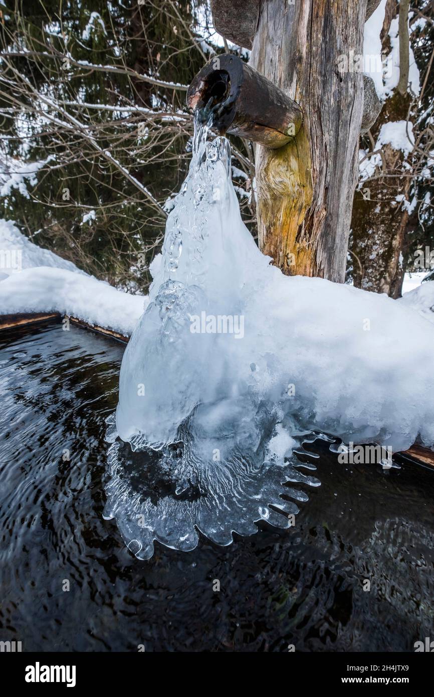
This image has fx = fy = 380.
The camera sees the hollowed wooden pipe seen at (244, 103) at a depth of 698 mm.
